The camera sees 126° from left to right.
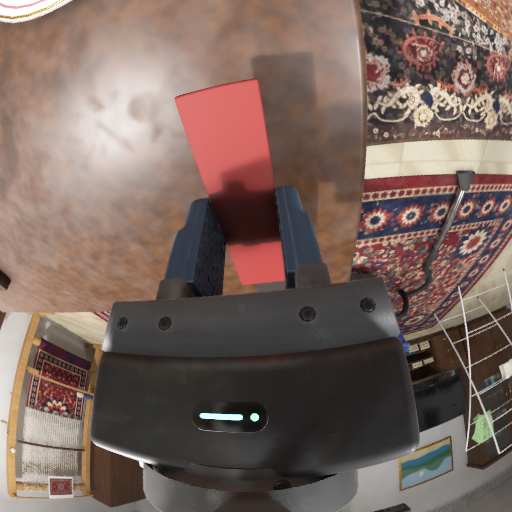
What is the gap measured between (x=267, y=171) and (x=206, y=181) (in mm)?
30

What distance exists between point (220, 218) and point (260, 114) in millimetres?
61

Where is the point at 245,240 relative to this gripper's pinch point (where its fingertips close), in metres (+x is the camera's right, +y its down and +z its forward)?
(-0.002, 0.012, 0.012)

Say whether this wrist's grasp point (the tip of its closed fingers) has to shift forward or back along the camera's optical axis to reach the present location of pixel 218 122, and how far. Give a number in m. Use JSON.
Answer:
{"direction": "back", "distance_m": 0.045}

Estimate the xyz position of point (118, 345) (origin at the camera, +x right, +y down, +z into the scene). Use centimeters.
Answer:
(-4.5, 2.9, 6.4)

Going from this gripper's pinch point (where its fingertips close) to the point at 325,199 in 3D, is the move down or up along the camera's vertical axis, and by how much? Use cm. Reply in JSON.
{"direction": "up", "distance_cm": 2.5}

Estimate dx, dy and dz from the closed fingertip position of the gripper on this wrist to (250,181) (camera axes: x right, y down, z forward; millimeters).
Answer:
(2, -15, -21)

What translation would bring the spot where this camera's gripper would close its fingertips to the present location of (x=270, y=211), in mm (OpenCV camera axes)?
(12, -3, -6)

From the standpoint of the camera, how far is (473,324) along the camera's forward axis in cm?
205.4

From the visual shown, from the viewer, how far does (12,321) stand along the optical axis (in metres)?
1.31

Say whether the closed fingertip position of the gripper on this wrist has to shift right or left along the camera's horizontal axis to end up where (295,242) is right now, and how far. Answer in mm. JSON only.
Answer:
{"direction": "right", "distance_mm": 19}

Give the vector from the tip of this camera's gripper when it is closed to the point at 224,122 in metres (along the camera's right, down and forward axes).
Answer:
(-0.008, -0.033, -0.045)

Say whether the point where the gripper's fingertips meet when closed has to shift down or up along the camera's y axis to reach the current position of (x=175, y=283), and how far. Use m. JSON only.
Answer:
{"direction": "down", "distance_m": 0.031}

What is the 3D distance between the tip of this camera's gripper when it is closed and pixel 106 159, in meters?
0.12

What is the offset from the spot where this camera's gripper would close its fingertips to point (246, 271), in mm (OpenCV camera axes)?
(-2, 32, 38)

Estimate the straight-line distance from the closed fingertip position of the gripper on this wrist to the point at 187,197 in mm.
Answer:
73

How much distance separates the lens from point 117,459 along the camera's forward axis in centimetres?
155.1

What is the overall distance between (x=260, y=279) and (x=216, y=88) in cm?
13.3

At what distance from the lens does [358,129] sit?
0.13m

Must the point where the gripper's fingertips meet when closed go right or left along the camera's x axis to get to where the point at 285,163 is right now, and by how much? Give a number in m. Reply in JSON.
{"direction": "right", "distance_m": 0.025}
